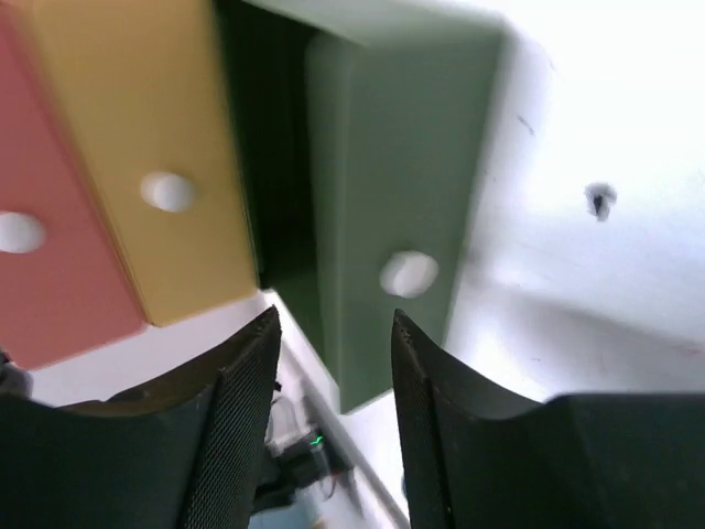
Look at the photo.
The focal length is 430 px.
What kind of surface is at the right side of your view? It is a plain white surface with a few marks on it.
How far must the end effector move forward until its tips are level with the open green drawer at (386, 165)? 4.3 centimeters
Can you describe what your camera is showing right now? My two black gripper fingers are in front of a row of pink, yellow and green drawer fronts with round white knobs, next to a white surface with a small dark mark on it.
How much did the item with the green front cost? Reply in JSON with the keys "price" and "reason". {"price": null, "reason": "I can't tell what it cost from the photo, as no price is shown."}
